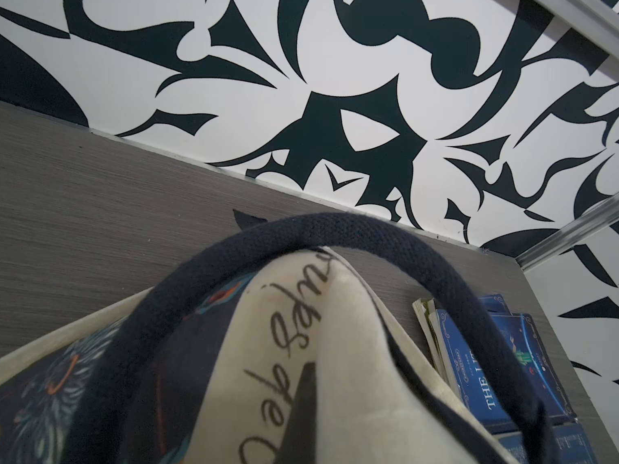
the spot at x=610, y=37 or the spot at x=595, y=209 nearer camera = the spot at x=610, y=37
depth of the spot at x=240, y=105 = 0.443 meters
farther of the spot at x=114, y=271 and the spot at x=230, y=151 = the spot at x=230, y=151
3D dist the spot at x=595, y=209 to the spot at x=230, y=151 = 0.832 meters
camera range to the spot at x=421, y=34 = 0.373 meters
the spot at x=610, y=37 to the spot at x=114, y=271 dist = 0.704 meters
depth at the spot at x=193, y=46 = 0.384 meters
